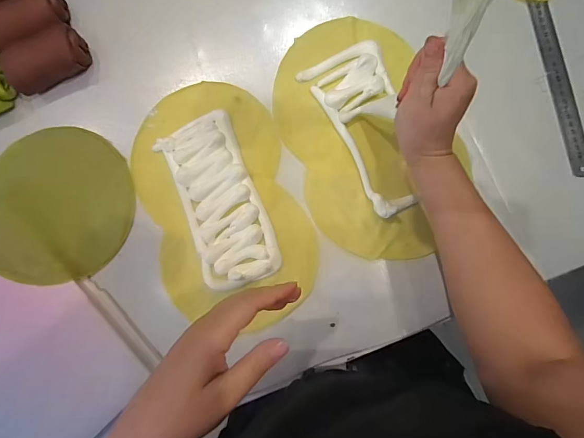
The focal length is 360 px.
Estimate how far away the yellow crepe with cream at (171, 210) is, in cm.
47.2
